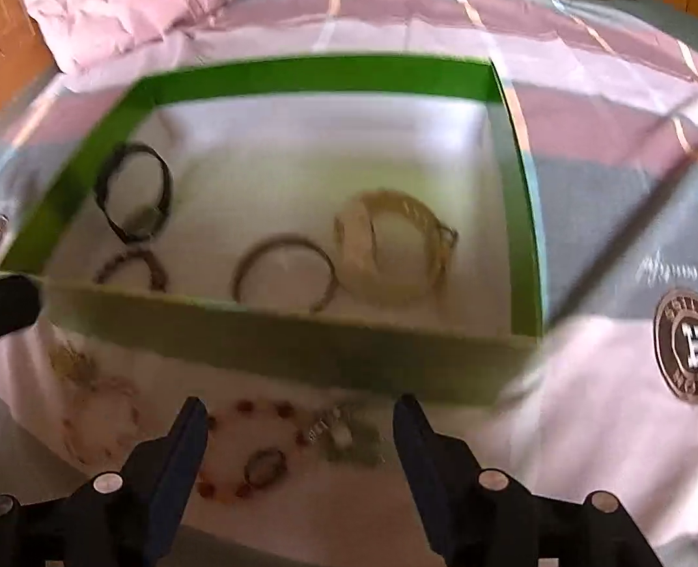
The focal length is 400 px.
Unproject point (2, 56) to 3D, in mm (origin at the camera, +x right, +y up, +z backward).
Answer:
(-583, 417, -413)

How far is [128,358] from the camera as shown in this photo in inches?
8.19

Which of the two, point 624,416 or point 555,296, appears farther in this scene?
point 555,296

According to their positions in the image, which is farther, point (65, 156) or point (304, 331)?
point (65, 156)

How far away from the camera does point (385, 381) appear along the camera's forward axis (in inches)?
6.72

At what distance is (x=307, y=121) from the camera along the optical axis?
294 millimetres

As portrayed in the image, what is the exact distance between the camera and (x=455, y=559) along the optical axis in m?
0.061

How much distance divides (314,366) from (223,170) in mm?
190

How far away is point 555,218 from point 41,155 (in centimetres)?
53.6

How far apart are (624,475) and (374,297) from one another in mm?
165

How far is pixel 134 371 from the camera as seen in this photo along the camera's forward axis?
0.203 meters

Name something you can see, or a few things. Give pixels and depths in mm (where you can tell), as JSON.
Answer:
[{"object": "pale gold watch", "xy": [390, 252], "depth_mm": 234}, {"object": "metal bangle", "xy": [282, 279]}, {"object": "dark bead bracelet", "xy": [131, 268]}, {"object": "black watch", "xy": [133, 198], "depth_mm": 286}, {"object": "red bead bracelet", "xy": [243, 452]}, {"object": "green-walled box", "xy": [309, 71], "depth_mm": 257}]

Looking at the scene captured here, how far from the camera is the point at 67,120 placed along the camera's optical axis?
40.6 centimetres

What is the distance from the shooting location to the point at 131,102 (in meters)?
0.264

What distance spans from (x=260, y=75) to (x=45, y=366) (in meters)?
0.257

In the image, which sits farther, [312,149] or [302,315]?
[312,149]

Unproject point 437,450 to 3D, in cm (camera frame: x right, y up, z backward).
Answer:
(2.2, -3.9, -8.9)

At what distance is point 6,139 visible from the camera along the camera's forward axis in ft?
1.299
